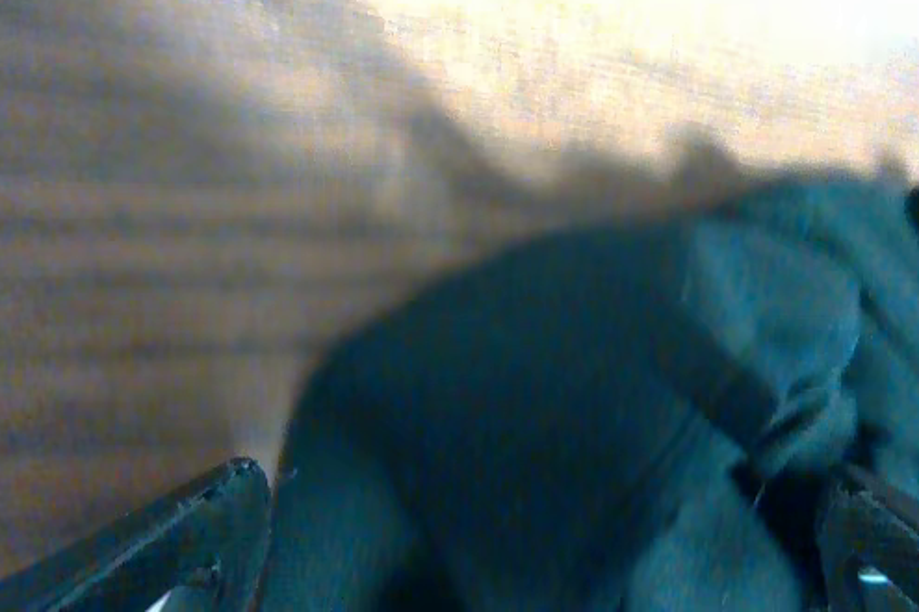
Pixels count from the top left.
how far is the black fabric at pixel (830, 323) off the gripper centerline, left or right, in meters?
right 0.071
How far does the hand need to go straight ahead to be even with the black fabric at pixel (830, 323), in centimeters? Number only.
5.3
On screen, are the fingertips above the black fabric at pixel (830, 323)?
no
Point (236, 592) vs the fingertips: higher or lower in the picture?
lower
